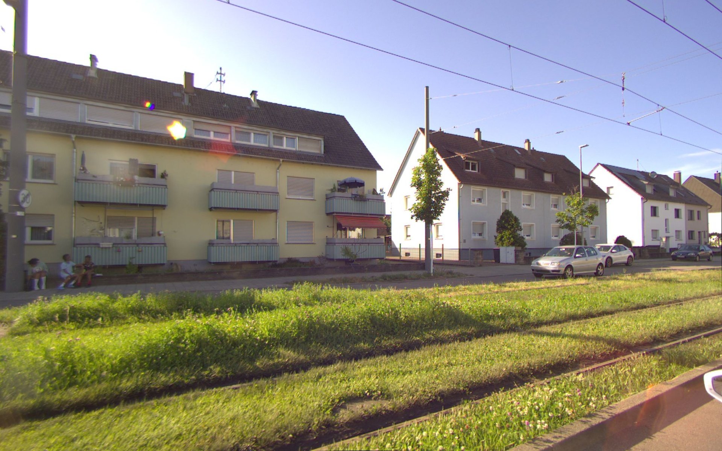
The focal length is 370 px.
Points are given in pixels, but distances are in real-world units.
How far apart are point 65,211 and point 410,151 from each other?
1062 inches

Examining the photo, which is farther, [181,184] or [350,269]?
[181,184]

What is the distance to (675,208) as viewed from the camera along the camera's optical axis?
166 ft

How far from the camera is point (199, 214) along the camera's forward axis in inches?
812

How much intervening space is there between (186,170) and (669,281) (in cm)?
2176

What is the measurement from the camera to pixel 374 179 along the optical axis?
1049 inches

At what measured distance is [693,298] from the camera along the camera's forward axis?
27.8ft

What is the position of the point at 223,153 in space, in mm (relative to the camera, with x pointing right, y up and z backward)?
(-8101, 4167, -21324)

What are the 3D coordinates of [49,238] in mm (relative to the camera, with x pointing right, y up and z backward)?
(-14745, -445, -17345)

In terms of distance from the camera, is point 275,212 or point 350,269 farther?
point 275,212

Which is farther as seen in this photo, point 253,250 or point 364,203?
point 364,203

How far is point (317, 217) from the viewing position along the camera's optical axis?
2427cm

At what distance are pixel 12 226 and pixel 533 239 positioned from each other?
36.0m

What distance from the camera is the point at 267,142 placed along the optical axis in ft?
75.4

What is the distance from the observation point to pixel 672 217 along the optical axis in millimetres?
49809

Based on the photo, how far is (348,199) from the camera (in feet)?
78.5

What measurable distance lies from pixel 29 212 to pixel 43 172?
6.21ft

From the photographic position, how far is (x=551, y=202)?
1496 inches

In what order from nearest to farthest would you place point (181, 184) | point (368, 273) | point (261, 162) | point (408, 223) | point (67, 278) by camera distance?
1. point (67, 278)
2. point (368, 273)
3. point (181, 184)
4. point (261, 162)
5. point (408, 223)

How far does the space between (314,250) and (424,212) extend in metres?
9.28

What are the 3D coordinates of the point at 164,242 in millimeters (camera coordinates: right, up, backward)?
(-10588, -709, -19700)

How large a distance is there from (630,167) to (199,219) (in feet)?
191

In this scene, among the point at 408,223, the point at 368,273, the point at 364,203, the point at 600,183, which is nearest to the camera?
the point at 368,273
